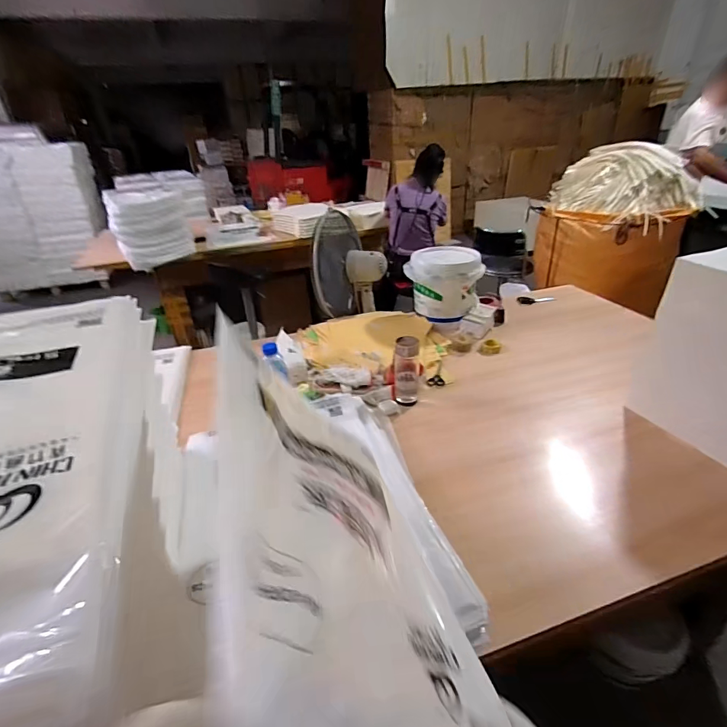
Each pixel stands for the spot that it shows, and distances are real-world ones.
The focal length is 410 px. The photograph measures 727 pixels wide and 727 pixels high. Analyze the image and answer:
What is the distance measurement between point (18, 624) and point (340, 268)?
1454mm

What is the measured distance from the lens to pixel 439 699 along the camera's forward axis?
38.8cm

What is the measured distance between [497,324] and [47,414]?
1423mm

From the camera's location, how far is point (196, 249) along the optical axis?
254.8 centimetres

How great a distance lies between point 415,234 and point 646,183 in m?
1.206

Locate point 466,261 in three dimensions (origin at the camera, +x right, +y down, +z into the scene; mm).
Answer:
(345, -341, 1387)

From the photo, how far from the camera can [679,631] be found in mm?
1095

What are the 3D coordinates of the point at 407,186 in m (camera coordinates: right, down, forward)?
(0.260, -1.040, 2.433)

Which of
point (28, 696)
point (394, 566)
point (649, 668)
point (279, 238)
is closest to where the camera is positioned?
point (28, 696)

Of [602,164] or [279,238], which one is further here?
[279,238]

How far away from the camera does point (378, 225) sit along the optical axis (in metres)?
2.795

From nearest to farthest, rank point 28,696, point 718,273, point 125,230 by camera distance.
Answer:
point 28,696 < point 718,273 < point 125,230

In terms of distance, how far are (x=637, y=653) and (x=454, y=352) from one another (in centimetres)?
98.3

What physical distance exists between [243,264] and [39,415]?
224.1 centimetres

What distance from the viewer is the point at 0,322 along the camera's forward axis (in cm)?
63.7

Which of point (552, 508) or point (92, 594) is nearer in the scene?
point (92, 594)

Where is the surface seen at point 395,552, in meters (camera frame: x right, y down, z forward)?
(0.039, 0.234, 0.513)

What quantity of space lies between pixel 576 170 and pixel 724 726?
2.413 metres

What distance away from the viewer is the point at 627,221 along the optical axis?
6.643 feet

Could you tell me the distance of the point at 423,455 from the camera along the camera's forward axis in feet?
3.490

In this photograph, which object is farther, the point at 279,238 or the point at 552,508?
the point at 279,238

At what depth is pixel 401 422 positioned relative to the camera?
1.098 m

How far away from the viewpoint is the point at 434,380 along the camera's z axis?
1.217 m
